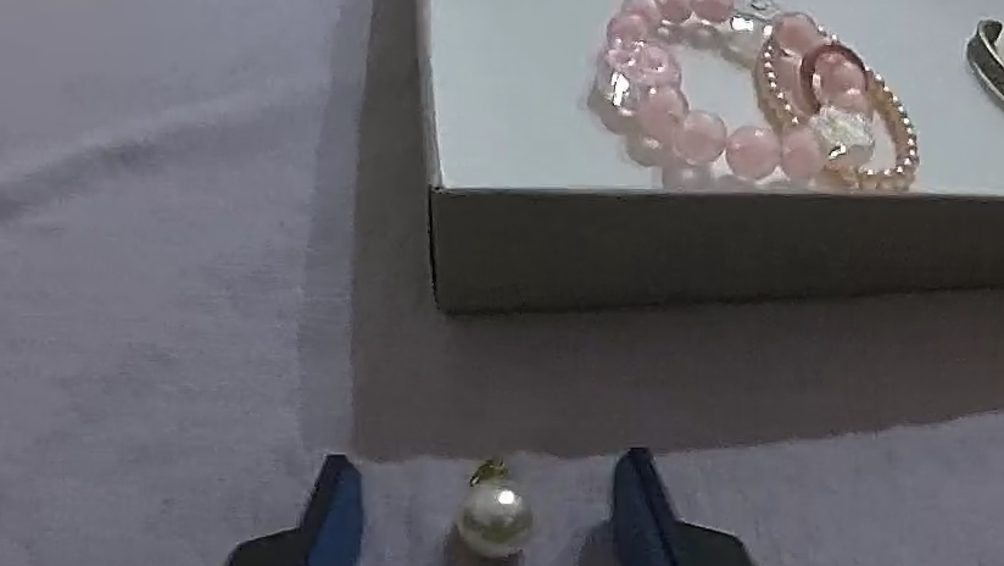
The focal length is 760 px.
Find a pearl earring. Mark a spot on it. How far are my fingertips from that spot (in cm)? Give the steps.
Where the fingertips would meet: pixel (487, 480), depth ≈ 13.1 cm
Pearl earring: pixel (492, 523), depth ≈ 11.6 cm
Forward = object depth − fingertip depth = 11.6 − 13.1 = -1.5 cm
Right of the fingertips ≈ 0.1 cm
Down from the fingertips ≈ 0.4 cm
Total distance = √(forward² + right² + down²) = √((-1.5)² + 0.1² + 0.4²) = 1.6 cm
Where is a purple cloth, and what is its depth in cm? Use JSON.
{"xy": [26, 287], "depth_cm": 15.2}
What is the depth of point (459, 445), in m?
0.133
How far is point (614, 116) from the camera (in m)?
0.192
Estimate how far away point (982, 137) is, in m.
0.199
